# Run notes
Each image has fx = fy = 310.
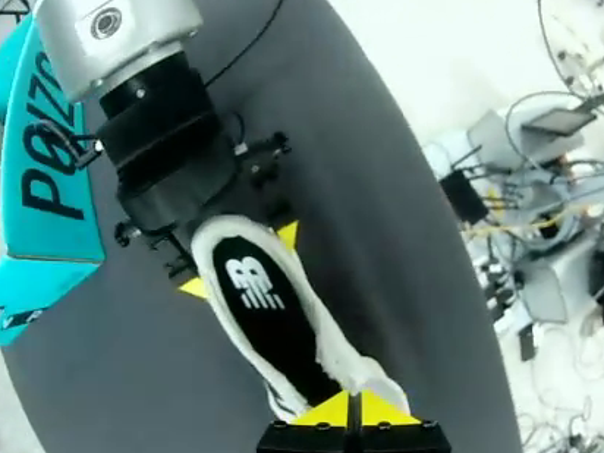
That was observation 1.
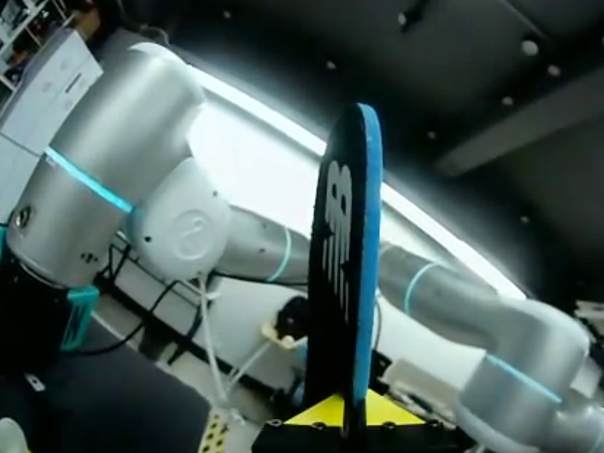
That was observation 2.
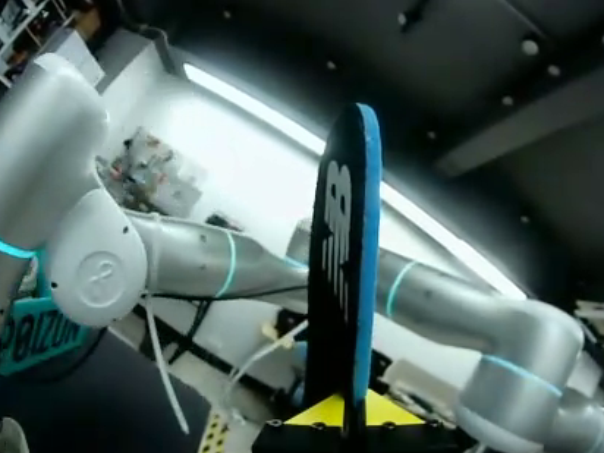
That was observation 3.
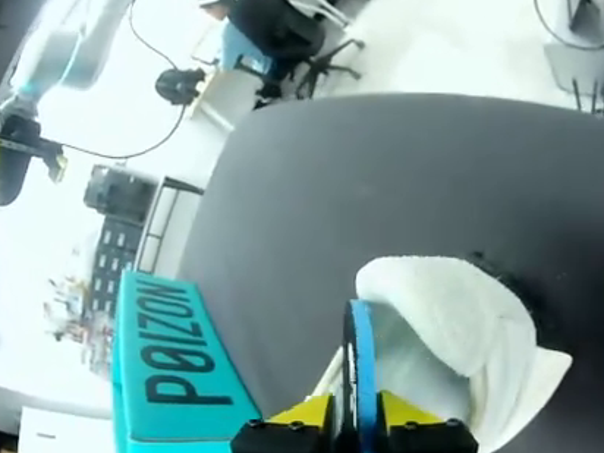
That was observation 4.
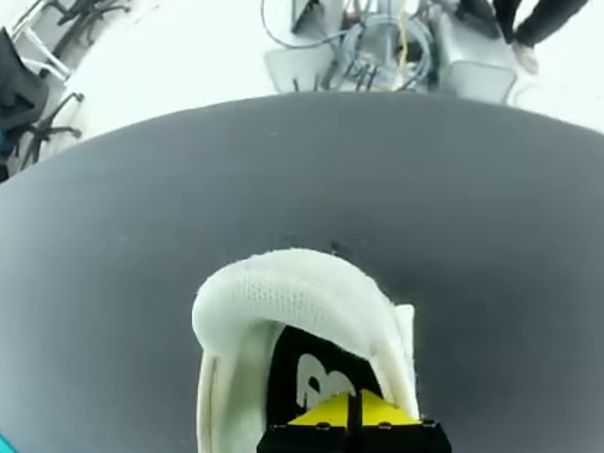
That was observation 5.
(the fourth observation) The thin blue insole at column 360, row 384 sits 9.8cm from the camera.
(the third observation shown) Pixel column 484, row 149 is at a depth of 220.7cm.
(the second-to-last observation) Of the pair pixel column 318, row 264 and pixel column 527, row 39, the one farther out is pixel column 527, row 39.
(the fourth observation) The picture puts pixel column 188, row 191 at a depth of 274.6cm.
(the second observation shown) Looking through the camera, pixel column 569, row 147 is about 184.4cm away.
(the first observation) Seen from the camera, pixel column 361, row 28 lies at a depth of 126.2cm.
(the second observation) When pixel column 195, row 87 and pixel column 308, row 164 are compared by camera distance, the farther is pixel column 308, row 164.
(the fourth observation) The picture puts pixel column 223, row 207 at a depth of 59.9cm.
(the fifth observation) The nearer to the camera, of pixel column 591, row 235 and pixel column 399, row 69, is pixel column 591, row 235.
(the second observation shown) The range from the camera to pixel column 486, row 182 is 299.0cm.
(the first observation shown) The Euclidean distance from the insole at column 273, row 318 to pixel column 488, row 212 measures 97.5cm.
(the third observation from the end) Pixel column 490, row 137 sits 206.0cm from the camera.
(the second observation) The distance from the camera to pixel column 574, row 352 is 22.0cm.
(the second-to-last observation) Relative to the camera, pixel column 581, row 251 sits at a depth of 11.9cm.
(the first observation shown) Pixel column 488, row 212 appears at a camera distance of 95.1cm.
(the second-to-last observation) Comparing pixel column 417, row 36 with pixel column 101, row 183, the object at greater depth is pixel column 101, row 183.
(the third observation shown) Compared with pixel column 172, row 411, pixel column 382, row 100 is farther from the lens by 237.8cm.
